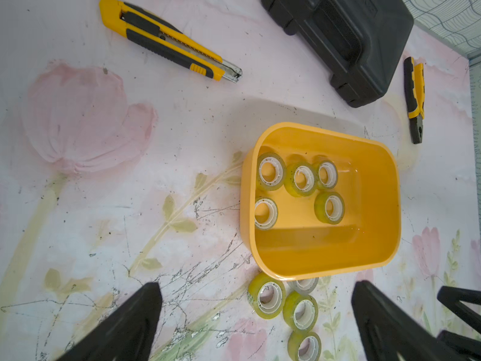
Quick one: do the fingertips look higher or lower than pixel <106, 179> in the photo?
In the photo, the fingertips appear lower than pixel <106, 179>.
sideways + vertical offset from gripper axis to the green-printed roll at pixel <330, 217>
To center the green-printed roll at pixel <330, 217> on the tool axis, the gripper moves 0.113 m to the right and 0.104 m down.
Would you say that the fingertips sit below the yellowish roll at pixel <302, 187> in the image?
Yes.
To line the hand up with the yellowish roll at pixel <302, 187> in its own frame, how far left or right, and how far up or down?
In the end effector's frame, pointing the fingers straight at the yellowish roll at pixel <302, 187> calls for a shift of 0.066 m to the right and 0.060 m down.
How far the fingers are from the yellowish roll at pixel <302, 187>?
From the end effector fingertips to the yellowish roll at pixel <302, 187> it is 0.219 m.
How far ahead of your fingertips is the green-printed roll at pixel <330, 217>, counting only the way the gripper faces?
Projected onto the approach axis, the distance from the fingertips to the green-printed roll at pixel <330, 217> comes to 0.193 m.
